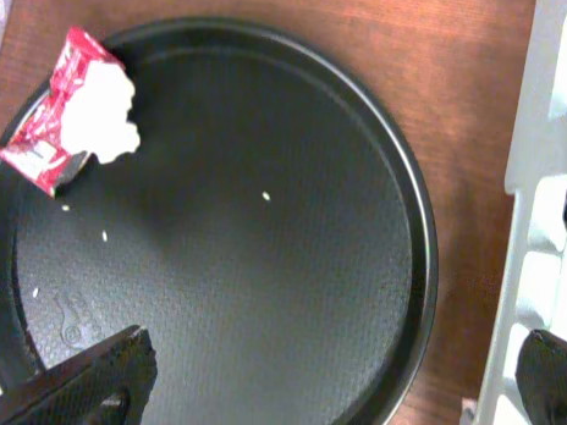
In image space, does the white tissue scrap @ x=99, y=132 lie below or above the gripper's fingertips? above
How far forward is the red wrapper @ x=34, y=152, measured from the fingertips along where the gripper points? 22.2 cm
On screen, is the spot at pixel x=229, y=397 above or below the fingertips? below
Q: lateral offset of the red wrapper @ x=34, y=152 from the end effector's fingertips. left: 23.7 cm
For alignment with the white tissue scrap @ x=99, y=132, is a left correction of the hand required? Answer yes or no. yes
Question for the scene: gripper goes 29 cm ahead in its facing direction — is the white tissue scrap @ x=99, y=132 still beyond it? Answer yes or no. no
